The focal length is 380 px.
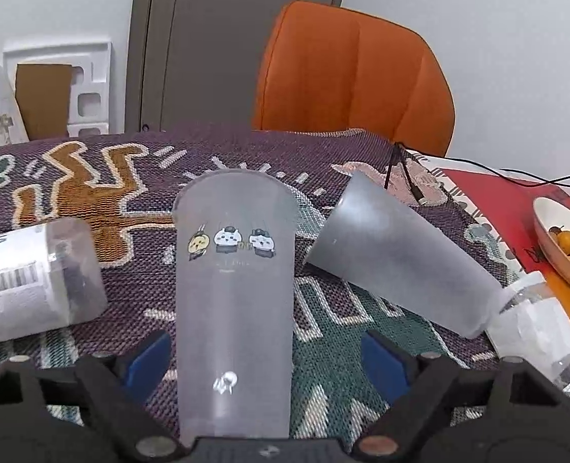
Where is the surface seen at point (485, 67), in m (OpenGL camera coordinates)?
(0.592, 0.485, -0.929)

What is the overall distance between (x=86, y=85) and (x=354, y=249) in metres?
1.494

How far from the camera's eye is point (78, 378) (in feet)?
0.259

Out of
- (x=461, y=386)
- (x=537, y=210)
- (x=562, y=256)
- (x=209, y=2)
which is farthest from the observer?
(x=209, y=2)

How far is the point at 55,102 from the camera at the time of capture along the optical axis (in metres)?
1.282

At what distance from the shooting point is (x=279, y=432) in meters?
0.153

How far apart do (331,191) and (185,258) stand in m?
0.212

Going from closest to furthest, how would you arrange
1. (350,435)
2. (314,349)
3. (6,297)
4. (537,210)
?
(6,297) < (350,435) < (314,349) < (537,210)

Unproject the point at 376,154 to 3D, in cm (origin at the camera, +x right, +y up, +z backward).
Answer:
(12.2, 10.3, -49.1)

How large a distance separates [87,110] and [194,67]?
0.495 metres

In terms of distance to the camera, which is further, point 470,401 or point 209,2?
point 209,2

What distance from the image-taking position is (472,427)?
0.059 m

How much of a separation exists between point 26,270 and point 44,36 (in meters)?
1.498

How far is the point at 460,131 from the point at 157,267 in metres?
1.073

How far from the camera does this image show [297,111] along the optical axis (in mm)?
655

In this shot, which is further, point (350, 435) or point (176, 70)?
point (176, 70)

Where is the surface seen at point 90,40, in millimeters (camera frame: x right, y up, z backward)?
(-767, 776, -1231)

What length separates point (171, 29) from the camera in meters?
1.340

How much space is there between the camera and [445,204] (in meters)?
0.433

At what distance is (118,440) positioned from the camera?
0.058m

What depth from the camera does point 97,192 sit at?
12.06 inches

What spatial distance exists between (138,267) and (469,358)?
0.269 metres
